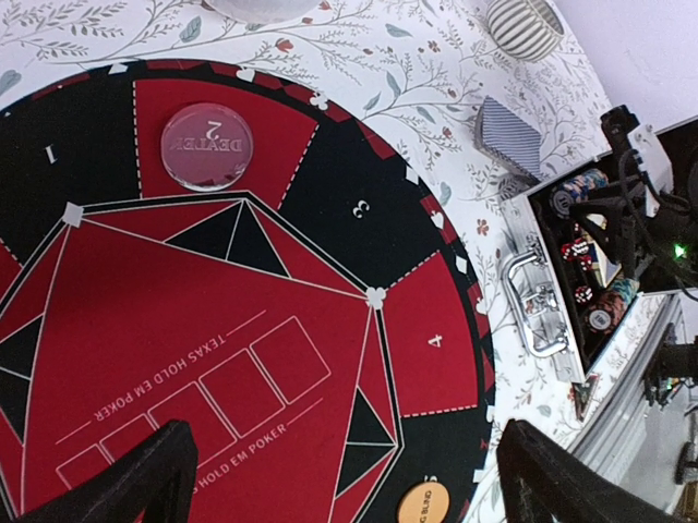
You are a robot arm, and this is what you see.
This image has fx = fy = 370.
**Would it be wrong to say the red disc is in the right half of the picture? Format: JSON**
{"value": "yes"}

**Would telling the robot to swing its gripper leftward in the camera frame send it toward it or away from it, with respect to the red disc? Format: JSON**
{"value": "toward it"}

